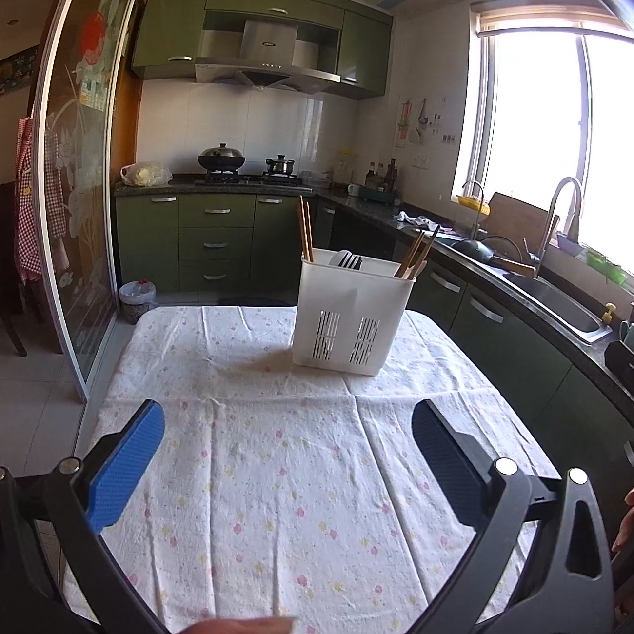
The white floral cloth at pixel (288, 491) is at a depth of 10.3 inches.
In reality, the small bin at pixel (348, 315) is 5.3 inches wide.
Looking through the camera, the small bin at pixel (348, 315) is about 15.0 inches away.
